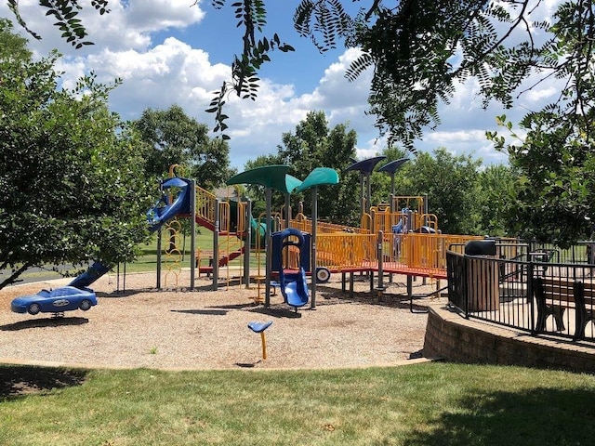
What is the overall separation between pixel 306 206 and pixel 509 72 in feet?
113

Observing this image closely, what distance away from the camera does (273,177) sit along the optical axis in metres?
15.3

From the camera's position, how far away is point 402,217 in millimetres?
19234

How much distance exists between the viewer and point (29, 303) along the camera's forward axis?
39.3 ft

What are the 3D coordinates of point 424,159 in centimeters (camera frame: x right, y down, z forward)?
(908, -456, 4072)

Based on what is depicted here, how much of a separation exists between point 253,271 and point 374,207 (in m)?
6.71

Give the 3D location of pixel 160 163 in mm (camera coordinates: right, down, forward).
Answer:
(-8889, -3887, 36875)

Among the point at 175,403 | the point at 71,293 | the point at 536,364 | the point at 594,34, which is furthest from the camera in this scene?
the point at 71,293

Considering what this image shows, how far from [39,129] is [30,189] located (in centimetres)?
73

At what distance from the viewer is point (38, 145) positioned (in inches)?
270

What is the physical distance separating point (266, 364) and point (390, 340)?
2.97 m

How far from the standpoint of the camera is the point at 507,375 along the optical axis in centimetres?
667

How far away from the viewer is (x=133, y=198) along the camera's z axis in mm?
8031

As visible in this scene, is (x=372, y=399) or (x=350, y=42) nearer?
(x=350, y=42)

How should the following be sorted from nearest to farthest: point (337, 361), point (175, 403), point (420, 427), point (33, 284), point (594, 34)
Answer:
point (594, 34) → point (420, 427) → point (175, 403) → point (337, 361) → point (33, 284)

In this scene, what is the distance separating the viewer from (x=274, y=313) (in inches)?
540

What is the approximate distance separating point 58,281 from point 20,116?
560 inches

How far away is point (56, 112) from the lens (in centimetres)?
689

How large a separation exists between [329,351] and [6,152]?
231 inches

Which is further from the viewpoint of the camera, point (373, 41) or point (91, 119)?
point (91, 119)

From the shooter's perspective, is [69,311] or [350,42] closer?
[350,42]

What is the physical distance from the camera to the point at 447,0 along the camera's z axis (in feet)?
6.80

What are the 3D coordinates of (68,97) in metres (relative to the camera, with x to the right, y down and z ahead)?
(-3.16, -1.74, 7.84)
